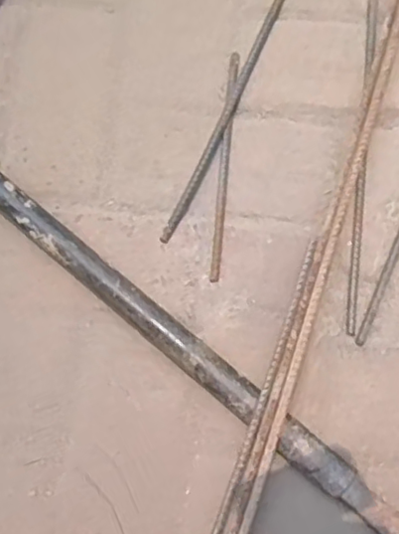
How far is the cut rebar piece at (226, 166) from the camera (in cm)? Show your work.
Endpoints: (234, 51), (213, 283)
Actual size: about 21.9 cm
Size in pixels = sqrt((234 - 213)^2 + (283 - 51)^2) = 233 px
Focal length: about 650 px
Depth = focal length * actual size / size in pixels = 650 * 21.9 / 233 = 61.1 cm
